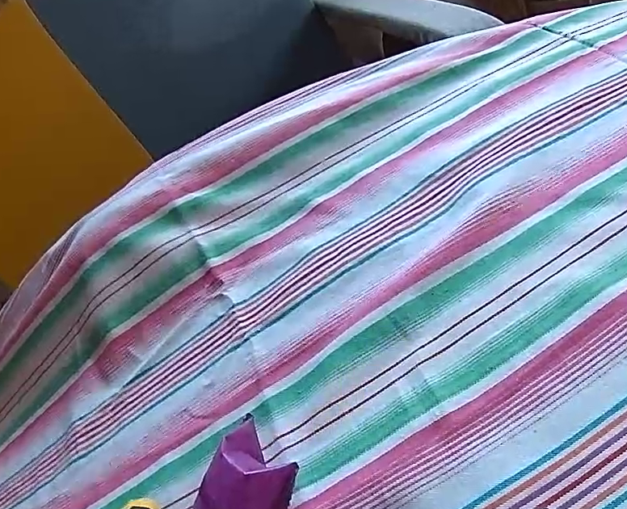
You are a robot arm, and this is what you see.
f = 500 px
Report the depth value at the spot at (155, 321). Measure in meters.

Roughly 0.331 meters

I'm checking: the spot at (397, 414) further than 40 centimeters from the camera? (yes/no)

No

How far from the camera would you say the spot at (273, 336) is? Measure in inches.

Roughly 10.8 inches

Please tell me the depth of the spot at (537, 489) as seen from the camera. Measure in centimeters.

Roughly 15.3 centimeters

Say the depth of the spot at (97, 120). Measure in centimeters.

Roughly 77.3 centimeters

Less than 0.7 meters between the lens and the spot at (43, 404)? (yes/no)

Yes

